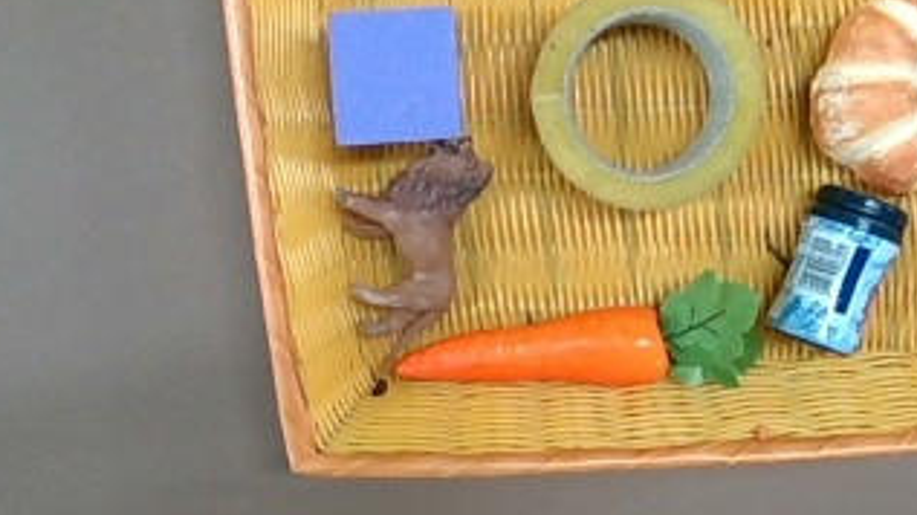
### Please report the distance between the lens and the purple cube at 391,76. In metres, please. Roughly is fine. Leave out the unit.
0.52

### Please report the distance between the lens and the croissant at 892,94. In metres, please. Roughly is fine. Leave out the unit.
0.54

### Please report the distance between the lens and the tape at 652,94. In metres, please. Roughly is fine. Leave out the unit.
0.58

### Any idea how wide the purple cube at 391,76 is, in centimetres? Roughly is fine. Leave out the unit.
6

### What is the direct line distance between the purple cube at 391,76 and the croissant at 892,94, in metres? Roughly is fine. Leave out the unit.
0.24

